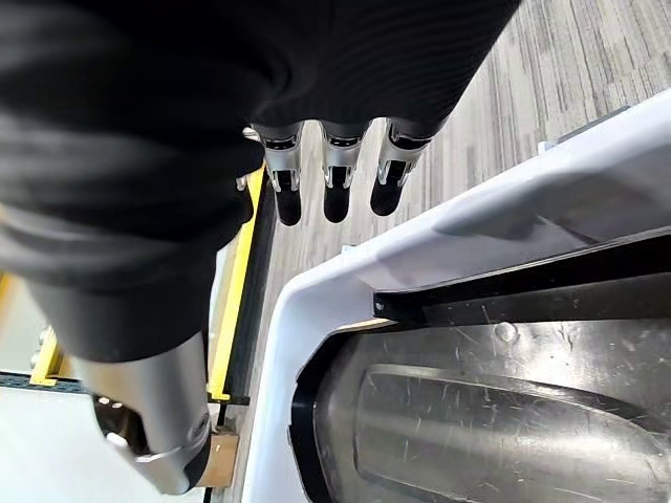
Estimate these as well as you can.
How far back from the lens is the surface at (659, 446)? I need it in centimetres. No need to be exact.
Somewhere near 10 cm.
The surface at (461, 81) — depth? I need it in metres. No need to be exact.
0.08 m or so.
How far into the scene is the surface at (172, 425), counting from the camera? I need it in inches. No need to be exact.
About 3 in.
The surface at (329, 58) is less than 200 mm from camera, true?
yes
